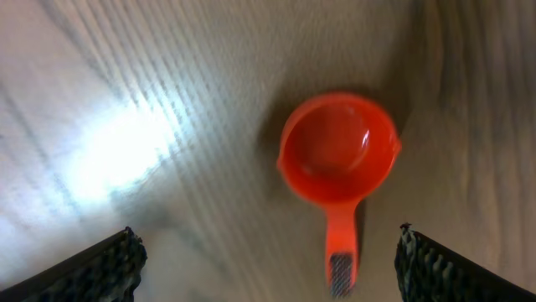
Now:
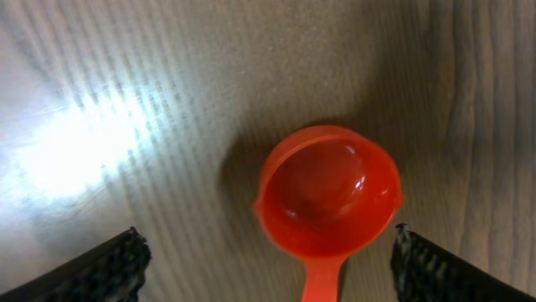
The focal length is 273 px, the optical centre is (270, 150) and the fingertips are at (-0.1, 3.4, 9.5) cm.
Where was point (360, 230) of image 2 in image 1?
[369, 176]
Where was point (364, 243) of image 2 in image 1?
[372, 188]
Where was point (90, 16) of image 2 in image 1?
[135, 31]
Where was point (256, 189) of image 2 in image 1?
[278, 153]
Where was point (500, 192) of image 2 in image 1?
[500, 138]
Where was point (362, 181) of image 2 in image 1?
[366, 136]
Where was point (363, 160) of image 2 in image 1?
[364, 118]
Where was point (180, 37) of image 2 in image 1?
[204, 38]
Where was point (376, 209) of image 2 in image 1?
[379, 158]
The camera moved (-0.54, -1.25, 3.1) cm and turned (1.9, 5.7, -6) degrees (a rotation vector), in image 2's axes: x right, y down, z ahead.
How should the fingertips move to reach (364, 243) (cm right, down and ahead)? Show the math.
In image 1: (372, 188)
Lens distortion: small
Without the rotation = (372, 188) rotated by (-1.9, -5.7, 6) degrees = (338, 205)
Shift in y = 205 - 243 = -38 px
Pixels from centre = 205 - 150 = 55 px
Depth = (focal length * move down - pixels from centre * move ahead) / shift = (273 * (-1.25) - 55 * 3.1) / (-38) = (-341.25 - 170.5) / (-38) = -511.75 / (-38) = 13.5 cm
Right of the camera = (x - centre x) * depth / focal length = (364 - 270) * 13.5 / 273 = 4.6 cm
Down from the camera = (y - centre y) * depth / focal length = (243 - 150) * 13.5 / 273 = 4.6 cm
From the fingertips = (right, down, depth) - fingertips = (4.6, 4.6, 13.5) - (-0.1, 3.4, 9.5) = (4.7, 1.2, 4.0) cm
Between the fingers? no
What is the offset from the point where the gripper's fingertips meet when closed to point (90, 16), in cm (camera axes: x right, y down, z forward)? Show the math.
In image 1: (135, 31)
Lens distortion: small
Without the rotation = (135, 31) rotated by (-1.9, -5.7, 6) degrees = (115, 20)
Shift in x = 115 - 90 = 25 px
Pixels from centre = 115 - 270 = -155 px
Depth = (focal length * move right - pixels from centre * move ahead) / shift = (273 * (-0.54) - (-155) * 3.1) / 25 = (-147.42 - (-480.5)) / 25 = 333.08 / 25 = 13.3 cm
Right of the camera = (x - centre x) * depth / focal length = (90 - 270) * 13.3 / 273 = -8.8 cm
Down from the camera = (y - centre y) * depth / focal length = (16 - 150) * 13.3 / 273 = -6.5 cm
From the fingertips = (right, down, depth) - fingertips = (-8.8, -6.5, 13.3) - (-0.1, 3.4, 9.5) = (-8.7, -9.9, 3.8) cm
Between the fingers? no
